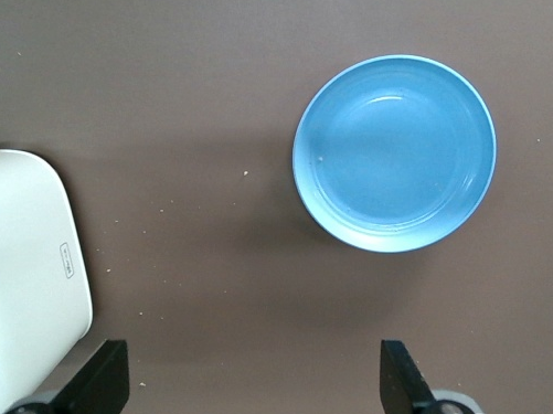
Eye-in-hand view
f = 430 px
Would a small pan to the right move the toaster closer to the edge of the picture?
Yes.
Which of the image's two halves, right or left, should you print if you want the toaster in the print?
Left.
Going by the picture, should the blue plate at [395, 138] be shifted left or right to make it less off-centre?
Left.
